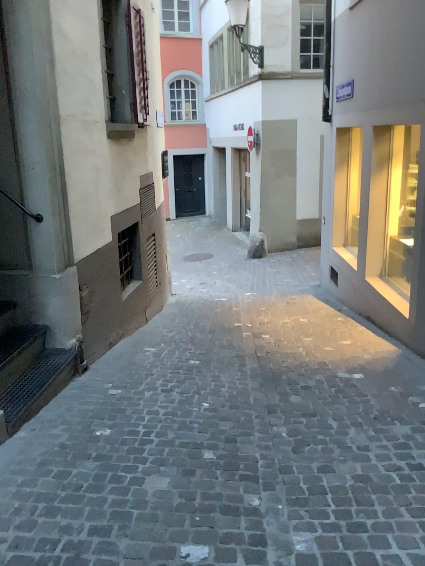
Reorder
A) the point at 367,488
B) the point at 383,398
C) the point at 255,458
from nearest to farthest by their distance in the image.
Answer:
1. the point at 367,488
2. the point at 255,458
3. the point at 383,398

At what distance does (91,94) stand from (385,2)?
9.32 feet

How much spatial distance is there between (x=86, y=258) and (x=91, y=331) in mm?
657

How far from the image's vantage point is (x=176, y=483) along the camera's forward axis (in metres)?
2.57

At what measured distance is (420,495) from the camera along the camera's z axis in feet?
7.99

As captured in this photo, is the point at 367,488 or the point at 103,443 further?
the point at 103,443

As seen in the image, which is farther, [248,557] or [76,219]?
[76,219]

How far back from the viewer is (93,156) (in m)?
4.44

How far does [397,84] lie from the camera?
472 centimetres

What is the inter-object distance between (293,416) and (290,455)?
0.57 m

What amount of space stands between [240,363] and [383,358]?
1.21 meters

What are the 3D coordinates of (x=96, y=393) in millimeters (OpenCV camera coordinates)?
(-808, 768, 3707)

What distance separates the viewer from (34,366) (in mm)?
3655

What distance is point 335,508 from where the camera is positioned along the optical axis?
237 centimetres

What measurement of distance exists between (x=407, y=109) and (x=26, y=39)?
10.4ft

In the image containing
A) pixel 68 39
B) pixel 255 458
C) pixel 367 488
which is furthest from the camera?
pixel 68 39

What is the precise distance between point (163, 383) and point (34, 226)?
1.49 metres

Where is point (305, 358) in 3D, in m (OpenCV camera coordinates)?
(0.83, 0.67, 4.73)

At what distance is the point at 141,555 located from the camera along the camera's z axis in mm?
2050

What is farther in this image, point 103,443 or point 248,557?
point 103,443

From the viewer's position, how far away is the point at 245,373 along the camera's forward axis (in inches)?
171

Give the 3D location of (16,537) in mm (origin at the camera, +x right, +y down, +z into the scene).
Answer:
(-769, 1001, 2113)

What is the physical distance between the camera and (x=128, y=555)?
205 cm
